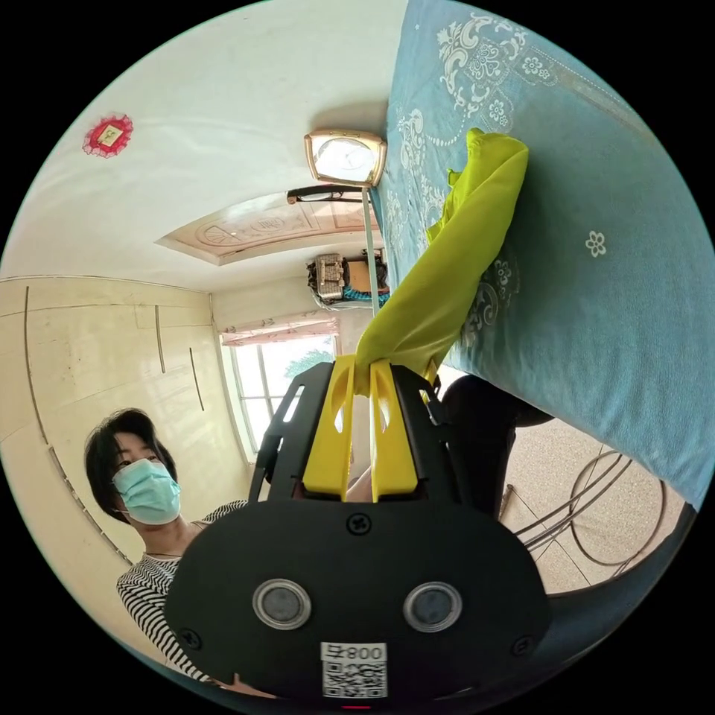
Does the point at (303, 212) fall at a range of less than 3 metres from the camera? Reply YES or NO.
YES

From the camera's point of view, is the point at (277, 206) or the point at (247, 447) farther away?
point at (247, 447)

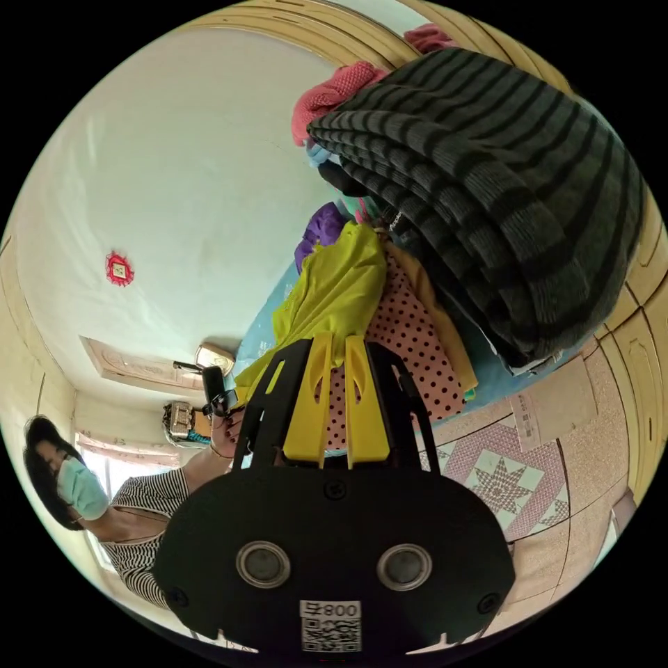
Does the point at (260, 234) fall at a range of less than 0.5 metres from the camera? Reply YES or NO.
NO

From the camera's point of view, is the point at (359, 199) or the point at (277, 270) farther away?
point at (277, 270)

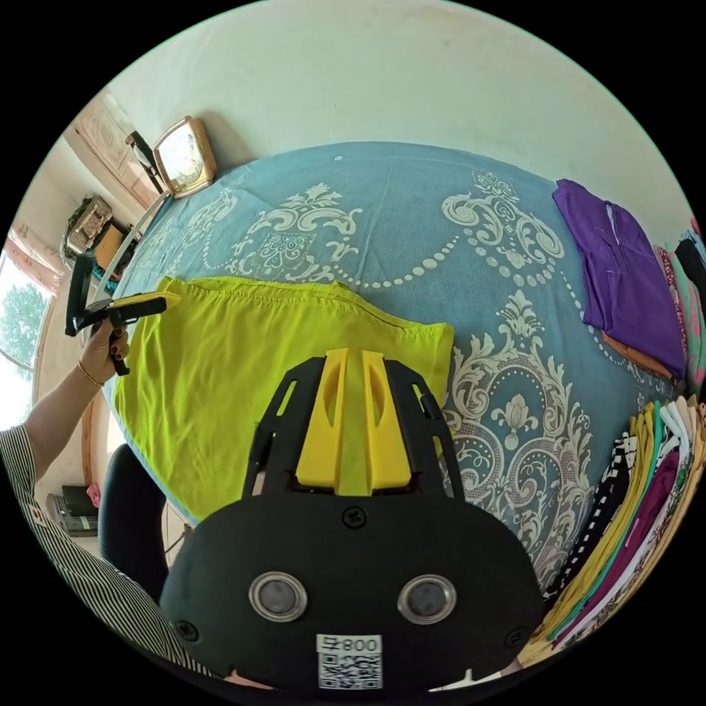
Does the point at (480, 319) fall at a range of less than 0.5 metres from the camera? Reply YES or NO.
YES

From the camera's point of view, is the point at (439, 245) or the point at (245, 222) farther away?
point at (245, 222)

